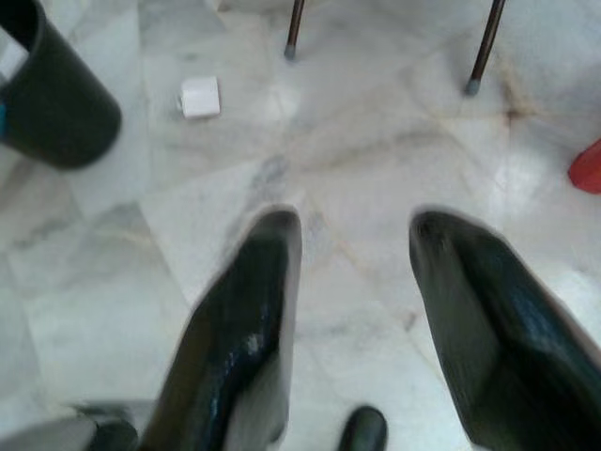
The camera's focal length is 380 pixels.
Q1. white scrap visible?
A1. yes

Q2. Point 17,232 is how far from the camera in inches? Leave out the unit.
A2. 34.0

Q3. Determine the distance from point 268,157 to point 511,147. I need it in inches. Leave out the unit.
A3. 18.9

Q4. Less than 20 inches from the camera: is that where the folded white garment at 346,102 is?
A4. no folded white garment visible

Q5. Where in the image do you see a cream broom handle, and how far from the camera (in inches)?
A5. not found

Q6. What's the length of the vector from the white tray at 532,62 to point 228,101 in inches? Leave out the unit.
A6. no white tray in this image

